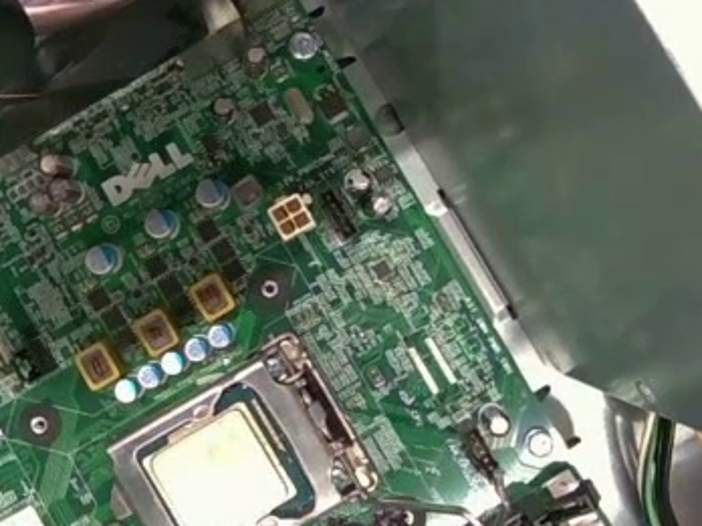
- real distance the socket @ (301, 406) to the spot at pixel (682, 406): 10 cm
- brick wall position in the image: no brick wall in view
- sensor-to-spot at pixel (109, 289) distance: 23 cm
